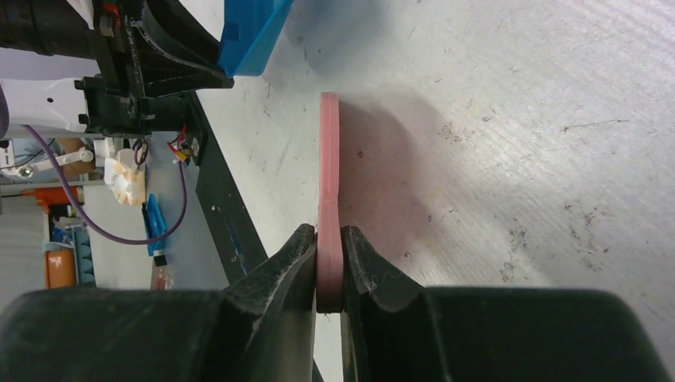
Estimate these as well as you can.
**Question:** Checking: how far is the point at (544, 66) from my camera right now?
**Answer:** 14.7 centimeters

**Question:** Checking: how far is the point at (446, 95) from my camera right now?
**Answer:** 18.7 centimeters

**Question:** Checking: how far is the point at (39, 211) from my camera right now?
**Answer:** 306.0 centimeters

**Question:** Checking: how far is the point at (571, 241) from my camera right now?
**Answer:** 14.5 centimeters

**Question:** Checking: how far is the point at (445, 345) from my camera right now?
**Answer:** 3.0 centimeters

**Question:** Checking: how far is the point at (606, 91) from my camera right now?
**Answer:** 13.1 centimeters

